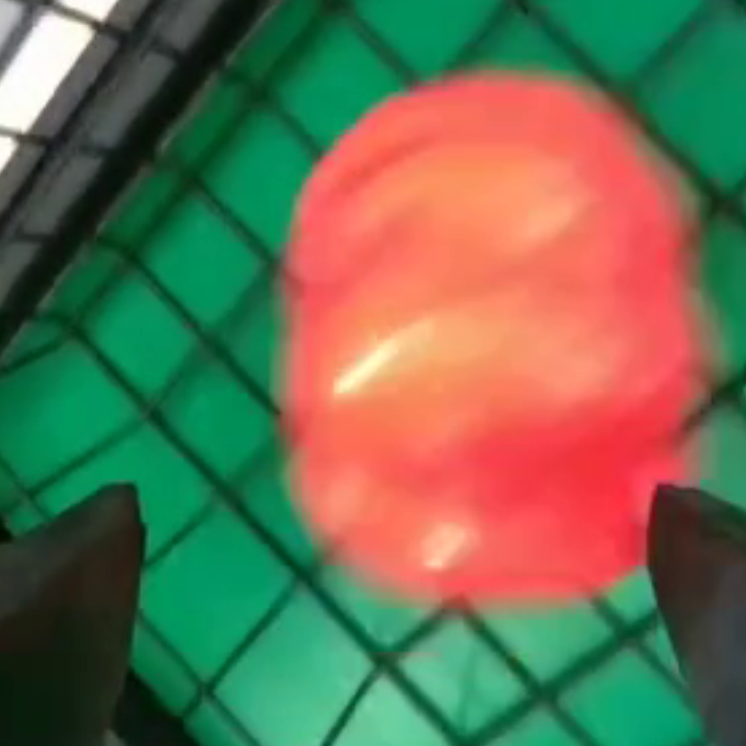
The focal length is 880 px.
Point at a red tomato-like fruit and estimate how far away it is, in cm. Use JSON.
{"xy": [496, 337], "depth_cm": 12.4}
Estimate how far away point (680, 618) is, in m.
0.10
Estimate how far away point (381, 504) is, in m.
0.13
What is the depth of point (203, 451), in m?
0.22
